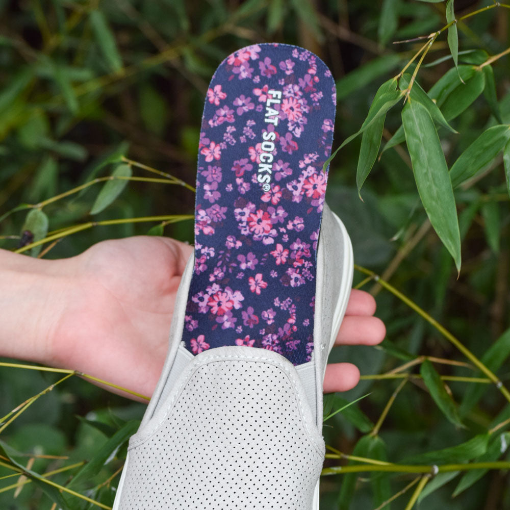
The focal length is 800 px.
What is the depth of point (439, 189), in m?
0.323
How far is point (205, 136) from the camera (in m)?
0.435
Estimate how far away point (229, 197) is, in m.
0.434
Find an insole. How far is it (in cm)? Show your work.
Location: (261, 202)
Edges: (246, 345), (277, 44)
Apparent size = √((277 − 246)² + (345 − 44)²) = 303 px
Real size ≈ 16.3 cm
Distance = focal length × real size / apparent size = 800 × 16.3 / 303 = 43.0 cm
